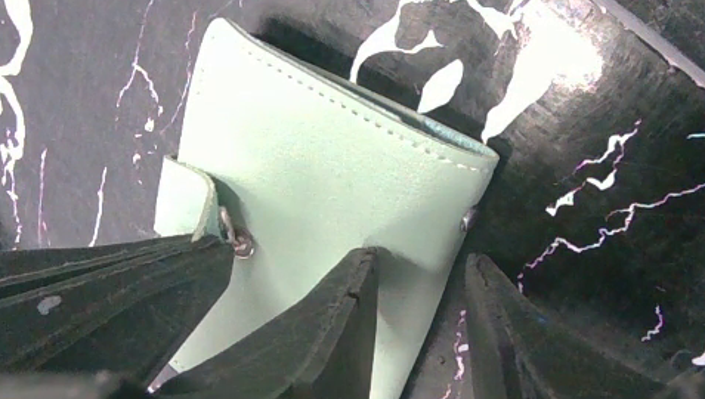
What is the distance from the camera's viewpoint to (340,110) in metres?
0.144

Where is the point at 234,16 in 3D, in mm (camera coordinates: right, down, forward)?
(-30, -47, 168)

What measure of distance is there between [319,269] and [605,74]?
81mm

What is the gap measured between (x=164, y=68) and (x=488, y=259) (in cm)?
10.9

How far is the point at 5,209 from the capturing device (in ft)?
0.834

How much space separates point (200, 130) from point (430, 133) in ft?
0.199

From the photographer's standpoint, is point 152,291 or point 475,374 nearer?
point 475,374

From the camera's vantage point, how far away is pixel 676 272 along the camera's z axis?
12.5cm

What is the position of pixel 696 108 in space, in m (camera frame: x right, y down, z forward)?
(0.065, -0.017, 0.114)

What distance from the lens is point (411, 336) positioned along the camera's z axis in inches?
6.14

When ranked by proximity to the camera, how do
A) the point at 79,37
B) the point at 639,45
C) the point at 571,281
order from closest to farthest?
the point at 639,45
the point at 571,281
the point at 79,37

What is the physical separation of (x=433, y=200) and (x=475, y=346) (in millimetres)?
35

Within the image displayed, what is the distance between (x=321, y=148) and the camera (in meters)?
0.149

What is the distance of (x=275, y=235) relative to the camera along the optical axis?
164mm

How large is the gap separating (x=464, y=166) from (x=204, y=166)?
0.071 metres

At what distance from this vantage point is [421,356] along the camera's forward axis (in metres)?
0.167

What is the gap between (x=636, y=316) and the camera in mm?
132

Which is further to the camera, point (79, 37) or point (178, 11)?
point (79, 37)

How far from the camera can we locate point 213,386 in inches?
2.93

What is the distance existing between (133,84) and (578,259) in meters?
0.137

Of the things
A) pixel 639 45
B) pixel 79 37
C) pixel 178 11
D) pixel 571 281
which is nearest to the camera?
pixel 639 45

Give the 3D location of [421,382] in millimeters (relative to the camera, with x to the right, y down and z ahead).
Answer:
(19, 48, 169)
